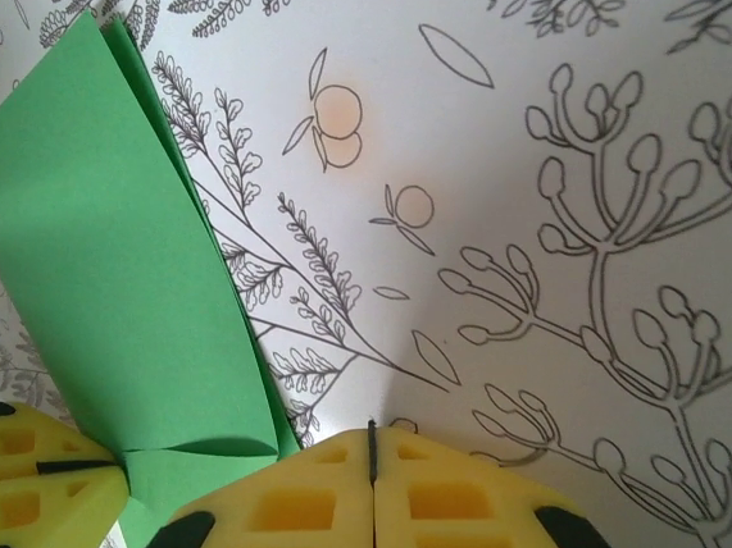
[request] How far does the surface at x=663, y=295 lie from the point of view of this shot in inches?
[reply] Looks like 2.5 inches.
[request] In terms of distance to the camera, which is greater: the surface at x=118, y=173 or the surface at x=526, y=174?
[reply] The surface at x=118, y=173, by depth.
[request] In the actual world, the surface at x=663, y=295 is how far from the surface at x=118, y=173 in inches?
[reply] Close to 4.4 inches.
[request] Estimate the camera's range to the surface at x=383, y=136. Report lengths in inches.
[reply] About 3.1 inches from the camera.
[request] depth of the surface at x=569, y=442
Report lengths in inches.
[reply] Estimated at 3.0 inches.
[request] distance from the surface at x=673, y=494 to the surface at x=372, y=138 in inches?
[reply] Approximately 2.7 inches.
